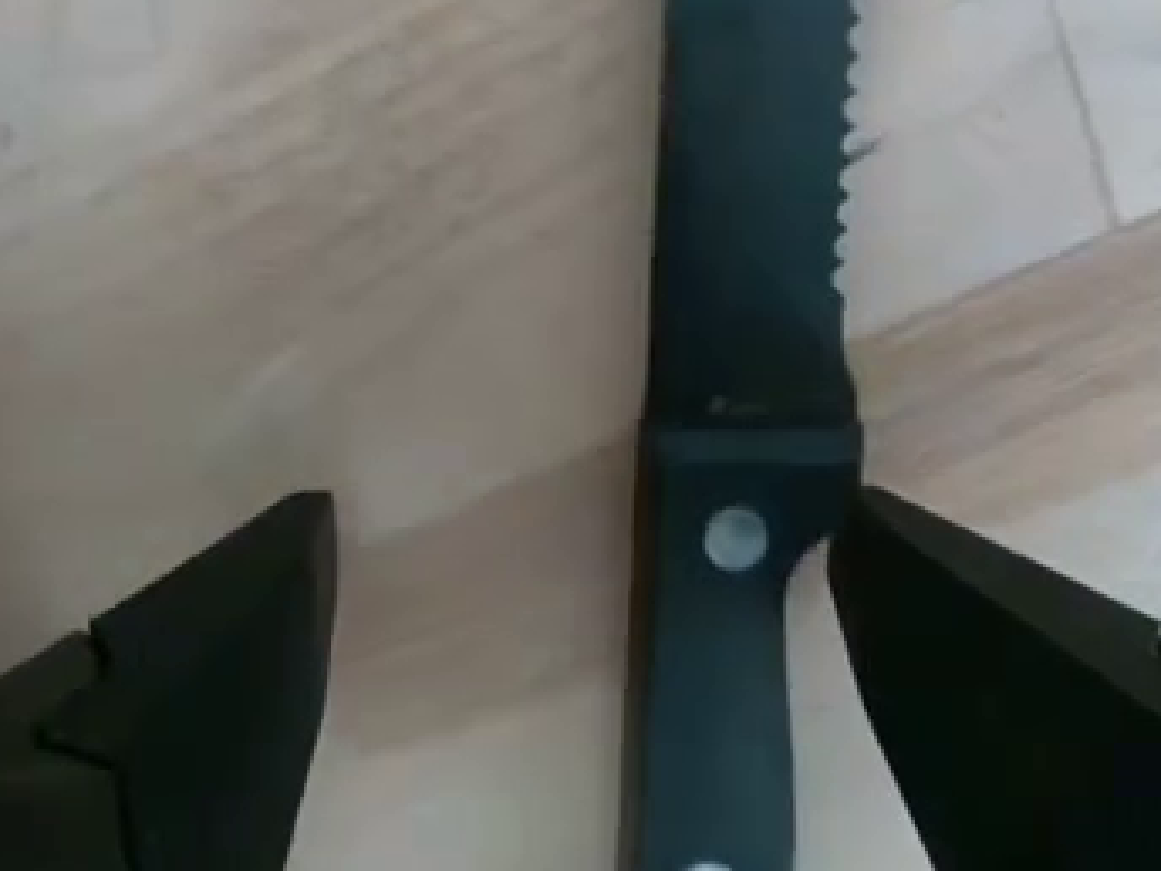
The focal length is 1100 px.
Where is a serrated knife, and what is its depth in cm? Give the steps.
Pixel: (757, 224)
Opposite edges: (654, 319), (842, 329)
Apparent size = sqrt((842 - 654)^2 + (329 - 319)^2) = 188 px
Real size ≈ 1.6 cm
Depth = focal length * real size / apparent size = 1100 * 1.6 / 188 = 9.4 cm
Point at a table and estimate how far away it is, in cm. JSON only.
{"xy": [62, 119], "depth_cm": 9.2}
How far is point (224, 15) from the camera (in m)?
0.086
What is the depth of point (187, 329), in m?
0.095
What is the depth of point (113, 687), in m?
0.067
